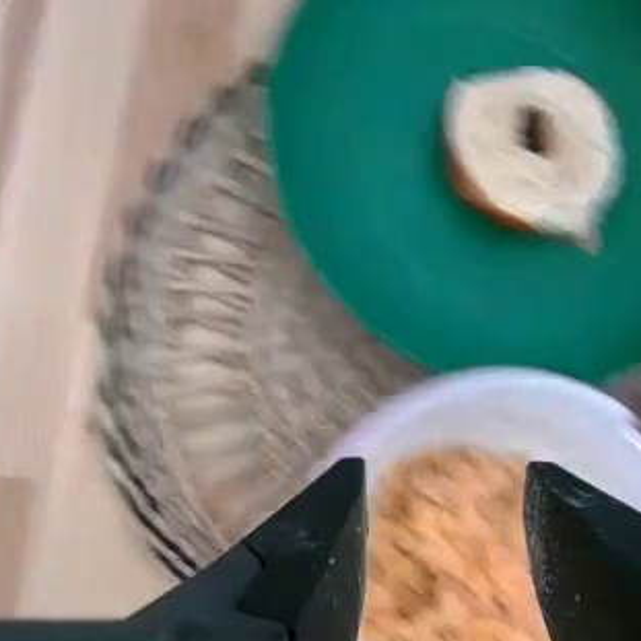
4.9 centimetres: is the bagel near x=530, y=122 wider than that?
yes
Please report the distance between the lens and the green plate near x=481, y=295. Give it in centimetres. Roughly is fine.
~35 centimetres
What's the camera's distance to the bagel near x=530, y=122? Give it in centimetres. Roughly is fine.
~35 centimetres
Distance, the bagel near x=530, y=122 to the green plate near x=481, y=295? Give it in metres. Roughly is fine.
~0.09 metres
